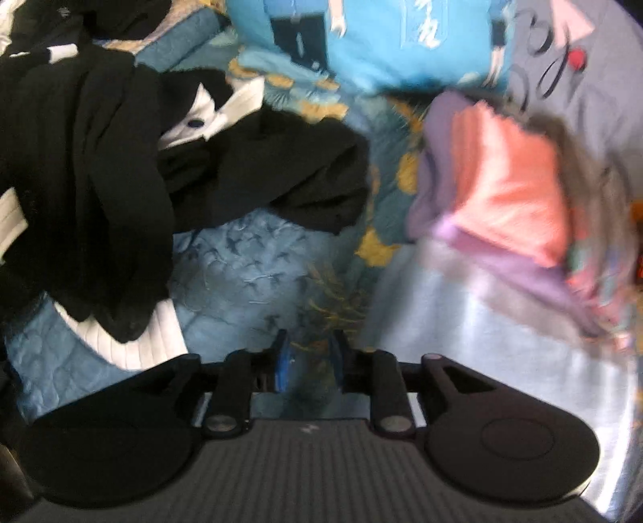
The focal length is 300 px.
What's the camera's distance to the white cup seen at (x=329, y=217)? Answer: Not in the image.
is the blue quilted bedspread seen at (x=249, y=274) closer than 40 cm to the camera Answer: Yep.
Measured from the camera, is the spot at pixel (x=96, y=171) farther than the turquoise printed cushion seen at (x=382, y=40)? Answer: Nope.
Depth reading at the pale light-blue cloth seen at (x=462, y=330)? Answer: 21.8 cm.
